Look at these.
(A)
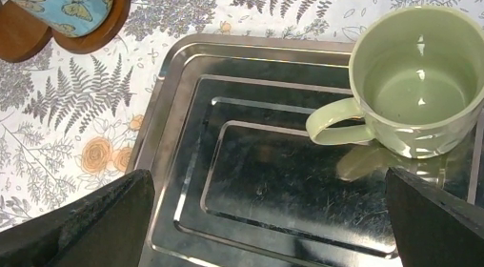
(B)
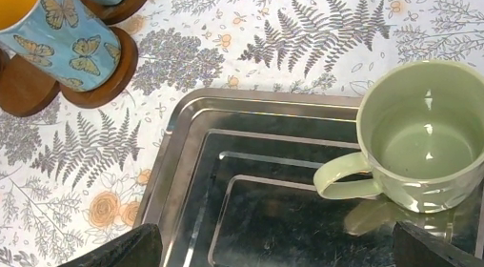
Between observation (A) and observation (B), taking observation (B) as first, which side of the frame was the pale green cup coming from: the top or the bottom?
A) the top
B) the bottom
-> B
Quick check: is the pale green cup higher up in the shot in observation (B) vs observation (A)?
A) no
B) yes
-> A
